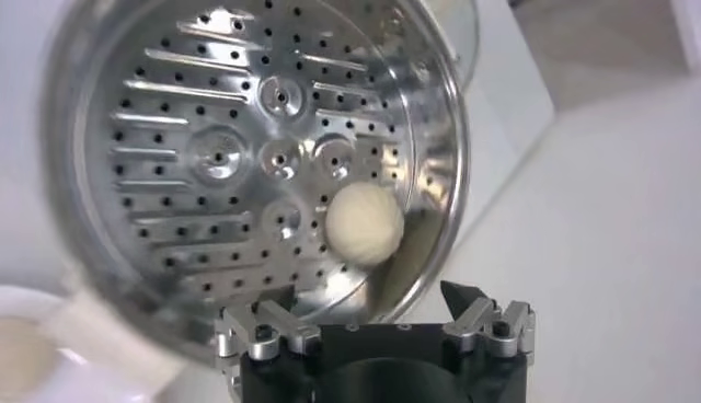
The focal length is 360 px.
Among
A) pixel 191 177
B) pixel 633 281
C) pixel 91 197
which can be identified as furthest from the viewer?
pixel 633 281

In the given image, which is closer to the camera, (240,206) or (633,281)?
(240,206)

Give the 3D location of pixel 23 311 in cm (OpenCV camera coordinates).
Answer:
(-30.5, 9.6, 33.1)

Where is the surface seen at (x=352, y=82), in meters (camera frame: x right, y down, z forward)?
(-0.001, -0.115, 0.331)

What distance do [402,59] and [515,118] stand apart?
419mm

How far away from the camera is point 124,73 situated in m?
0.245

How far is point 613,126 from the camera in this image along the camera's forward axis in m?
0.617

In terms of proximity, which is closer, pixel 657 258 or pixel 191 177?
pixel 191 177

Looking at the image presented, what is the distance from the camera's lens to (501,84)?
0.635m

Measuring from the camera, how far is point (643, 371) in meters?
0.354

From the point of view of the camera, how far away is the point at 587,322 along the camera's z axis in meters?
0.418

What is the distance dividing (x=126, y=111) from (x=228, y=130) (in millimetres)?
69

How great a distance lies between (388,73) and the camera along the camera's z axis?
1.129ft

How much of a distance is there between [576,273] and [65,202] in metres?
0.534

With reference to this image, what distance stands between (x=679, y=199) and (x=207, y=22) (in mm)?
574

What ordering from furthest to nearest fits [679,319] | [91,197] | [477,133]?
1. [477,133]
2. [679,319]
3. [91,197]

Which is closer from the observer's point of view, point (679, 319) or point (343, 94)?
point (343, 94)

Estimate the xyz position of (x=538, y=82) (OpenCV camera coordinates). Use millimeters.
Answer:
(353, -240, 684)

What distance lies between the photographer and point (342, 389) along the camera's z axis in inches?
5.00

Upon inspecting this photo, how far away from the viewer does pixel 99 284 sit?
202 millimetres

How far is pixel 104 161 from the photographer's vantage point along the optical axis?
0.801 feet

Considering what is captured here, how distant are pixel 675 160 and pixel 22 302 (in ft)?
2.590

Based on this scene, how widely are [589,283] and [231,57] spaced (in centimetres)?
47.8
